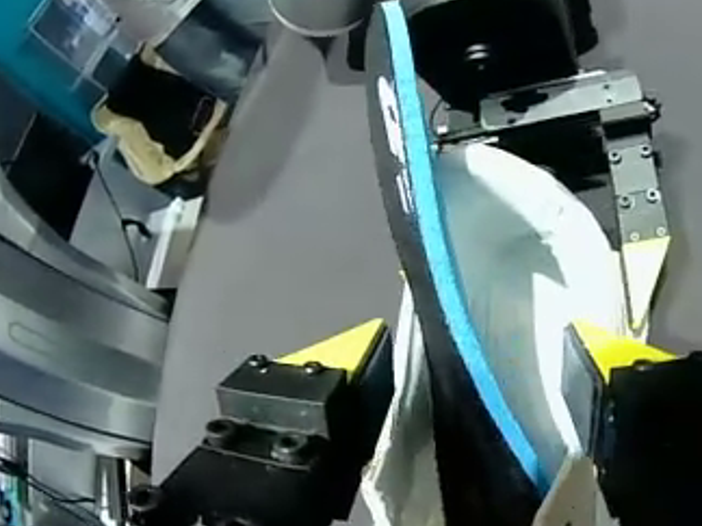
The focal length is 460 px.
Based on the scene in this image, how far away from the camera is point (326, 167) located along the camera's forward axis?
1.230 ft

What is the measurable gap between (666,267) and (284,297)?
0.26m

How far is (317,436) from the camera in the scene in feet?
0.28

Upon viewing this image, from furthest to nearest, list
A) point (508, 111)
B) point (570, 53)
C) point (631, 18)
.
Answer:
point (631, 18)
point (508, 111)
point (570, 53)

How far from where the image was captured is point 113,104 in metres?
1.85

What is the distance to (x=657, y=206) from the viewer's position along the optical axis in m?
0.15

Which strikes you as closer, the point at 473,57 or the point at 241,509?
the point at 241,509

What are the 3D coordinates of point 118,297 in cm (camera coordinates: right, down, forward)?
(-41.6, 8.1, 74.4)

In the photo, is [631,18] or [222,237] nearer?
[631,18]

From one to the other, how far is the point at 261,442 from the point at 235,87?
146.2 cm

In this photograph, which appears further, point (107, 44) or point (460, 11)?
point (107, 44)

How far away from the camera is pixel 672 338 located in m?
0.17

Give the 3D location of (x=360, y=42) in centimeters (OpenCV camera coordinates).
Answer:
(0.2, -21.5, 41.8)

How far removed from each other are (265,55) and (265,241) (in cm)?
29.6

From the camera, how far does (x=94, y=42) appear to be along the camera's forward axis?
72.22 inches

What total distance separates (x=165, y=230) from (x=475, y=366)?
1.10m

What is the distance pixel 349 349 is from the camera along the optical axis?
11.1 centimetres

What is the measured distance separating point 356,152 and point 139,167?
1702 mm

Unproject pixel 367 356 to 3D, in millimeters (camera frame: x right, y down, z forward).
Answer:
(3, 22, 109)

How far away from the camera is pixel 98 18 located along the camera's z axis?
5.950ft

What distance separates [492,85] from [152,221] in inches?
44.64

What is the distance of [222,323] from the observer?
0.39 meters

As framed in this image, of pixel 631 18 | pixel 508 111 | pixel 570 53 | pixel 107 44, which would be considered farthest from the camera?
pixel 107 44
